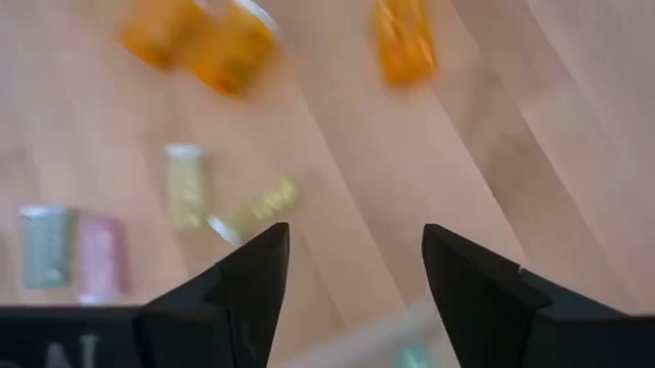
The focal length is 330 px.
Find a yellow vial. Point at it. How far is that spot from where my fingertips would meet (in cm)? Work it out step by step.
Where the fingertips would meet: at (358, 241), depth ~ 10.9 cm
Yellow vial: at (187, 192), depth ~ 24.9 cm
Ahead = object depth - fingertip depth = 24.9 - 10.9 = 14.0 cm
Right of the fingertips ~ -11.4 cm
Down from the fingertips ~ -1.2 cm
Straight-line distance = sqrt(ahead**2 + right**2 + down**2) = sqrt(14.0**2 + (-11.4)**2 + (-1.2)**2) = 18.1 cm
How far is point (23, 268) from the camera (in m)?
0.273
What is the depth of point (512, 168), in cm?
24.9
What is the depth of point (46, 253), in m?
0.251
